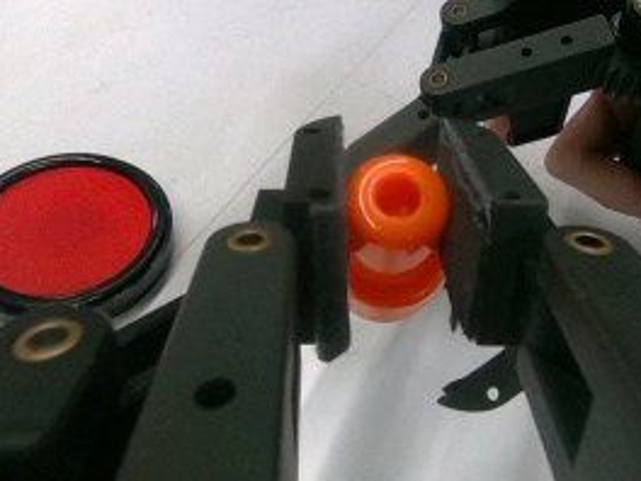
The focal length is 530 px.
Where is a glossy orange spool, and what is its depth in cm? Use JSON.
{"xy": [399, 202], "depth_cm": 10.4}
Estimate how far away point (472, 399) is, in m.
0.112
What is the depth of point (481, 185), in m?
0.087
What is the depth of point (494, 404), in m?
0.111
